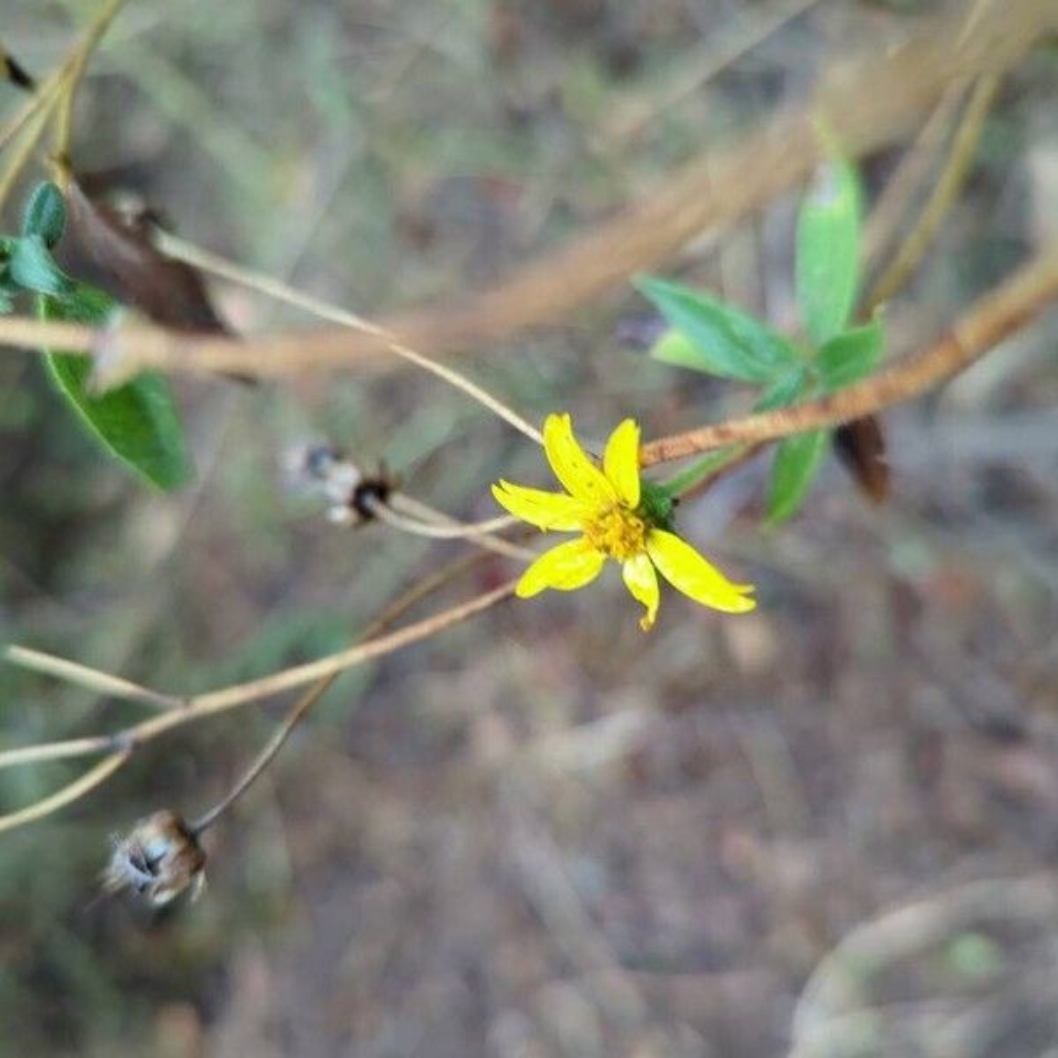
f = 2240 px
[request] Compute the depth of the yellow flower in camera coordinates.
[reply] 8.8 in
[request] Which one is more in the foreground, the green leaf pair at pixel (774,353) or the point at (1013,307)?
[reply] The point at (1013,307)
[request] The brown dried leaf at pixel (140,267) is how far from the camera?
[reply] 9.7 in
[request] What depth would a depth sensor at the camera report for the brown twig at pixel (323,688)?
[reply] 9.1 in
[request] Which object has the greater depth, the point at (154,466) or the point at (1048,7)?
[reply] The point at (154,466)
[request] Let me know the depth of the green leaf at pixel (122,408).
[reply] 9.6 in
[request] Give me the depth of the point at (113,365).
[reply] 6.7 in
